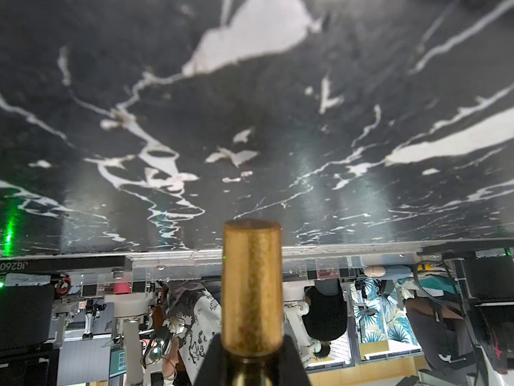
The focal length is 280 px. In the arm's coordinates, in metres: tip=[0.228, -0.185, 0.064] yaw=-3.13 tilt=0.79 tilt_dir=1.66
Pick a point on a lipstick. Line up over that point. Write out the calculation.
Lipstick: pixel (252, 286)
Going straight down, the gripper lands at: (246, 190)
Offset right in the picture ≈ -0.001 m
Offset up in the picture ≈ 0.027 m (measured parallel to the ground, though from here the point appears below the landing spot)
Picture right, in the arm's axes = (cos(yaw), sin(yaw)) = (cos(-3.13), sin(-3.13)) = (-1.000, -0.012)
Picture up, in the arm's axes = (-sin(yaw), cos(yaw)) = (0.012, -1.000)
Move = offset right × picture right + offset up × picture up = -0.001 × (-1.000, -0.012) + 0.027 × (0.012, -1.000) = (0.001, -0.027) m
Target = tip + move = (0.228, -0.185) + (0.001, -0.027) = (0.229, -0.212) m
Distance to move = √(0.001² + (-0.027)²) = 0.027 m
Lined up before moving (within 0.02 m)? 0.027 ≥ 0.02, so no
